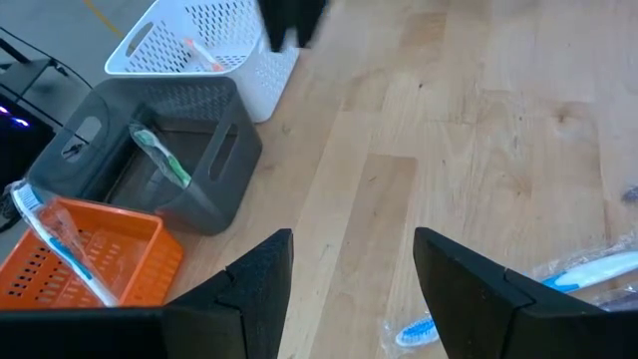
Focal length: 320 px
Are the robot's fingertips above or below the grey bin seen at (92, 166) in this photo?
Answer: below
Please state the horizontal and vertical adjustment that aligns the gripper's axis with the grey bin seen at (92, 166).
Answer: left by 10.6 inches and down by 2.0 inches
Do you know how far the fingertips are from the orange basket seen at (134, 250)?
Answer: 11.7 inches
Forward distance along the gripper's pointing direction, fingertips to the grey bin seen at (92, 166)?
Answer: 9.7 inches
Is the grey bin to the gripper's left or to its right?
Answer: left
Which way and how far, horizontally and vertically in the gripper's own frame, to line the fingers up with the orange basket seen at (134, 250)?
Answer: left by 7.9 inches and down by 4.7 inches
